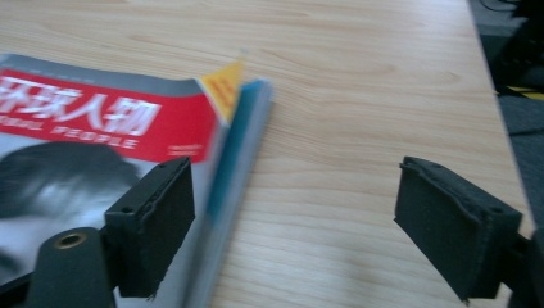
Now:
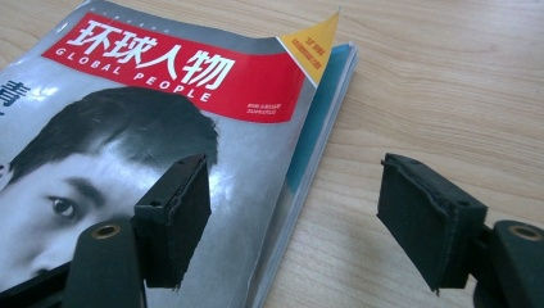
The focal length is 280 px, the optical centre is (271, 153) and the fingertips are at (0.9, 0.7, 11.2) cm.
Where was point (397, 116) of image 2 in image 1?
[313, 139]
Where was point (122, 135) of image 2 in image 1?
[44, 193]
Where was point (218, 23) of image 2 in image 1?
[142, 68]
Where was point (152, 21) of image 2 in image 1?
[72, 72]
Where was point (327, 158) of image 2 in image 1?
[250, 189]
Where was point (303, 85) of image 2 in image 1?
[219, 124]
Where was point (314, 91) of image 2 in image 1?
[228, 130]
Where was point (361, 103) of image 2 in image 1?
[279, 131]
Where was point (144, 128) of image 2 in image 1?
[67, 183]
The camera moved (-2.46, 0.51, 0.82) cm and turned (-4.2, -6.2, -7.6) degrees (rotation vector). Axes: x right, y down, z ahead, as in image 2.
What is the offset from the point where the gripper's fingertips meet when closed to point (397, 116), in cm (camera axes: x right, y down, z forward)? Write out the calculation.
Match in image 1: (313, 139)
Lens distortion: small
Corrected for the turn = (313, 139) rotated by (4.2, 6.2, 7.6) degrees = (348, 126)
Shift in x = 348 − 397 = -49 px
Pixels from centre = 348 − 271 = 77 px
Depth = (focal length × move right − pixels from centre × move ahead) / shift = (280 × (-2.46) − 77 × 0.82) / (-49) = (-688.8 − 63.14) / (-49) = -751.94 / (-49) = 15.3 cm
Right of the camera = (x − centre x) × depth / focal length = (397 − 271) × 15.3 / 280 = 6.9 cm
Down from the camera = (y − centre y) × depth / focal length = (116 − 153) × 15.3 / 280 = -2.0 cm
Offset = (right, down, depth) − fingertips = (6.9, -2.0, 15.3) − (0.9, 0.7, 11.2) = (6.0, -2.7, 4.1) cm
Between the fingers? no
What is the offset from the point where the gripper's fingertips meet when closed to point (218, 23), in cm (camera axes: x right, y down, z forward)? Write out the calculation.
Match in image 1: (142, 68)
Lens distortion: small
Corrected for the turn = (142, 68) rotated by (4.2, 6.2, 7.6) degrees = (187, 35)
Shift in x = 187 − 218 = -31 px
Pixels from centre = 187 − 271 = -84 px
Depth = (focal length × move right − pixels from centre × move ahead) / shift = (280 × (-2.46) − (-84) × 0.82) / (-31) = (-688.8 − (-68.88)) / (-31) = -619.92 / (-31) = 20.0 cm
Right of the camera = (x − centre x) × depth / focal length = (218 − 271) × 20.0 / 280 = -3.8 cm
Down from the camera = (y − centre y) × depth / focal length = (23 − 153) × 20.0 / 280 = -9.3 cm
Offset = (right, down, depth) − fingertips = (-3.8, -9.3, 20.0) − (0.9, 0.7, 11.2) = (-4.7, -10.0, 8.8) cm
Between the fingers? no
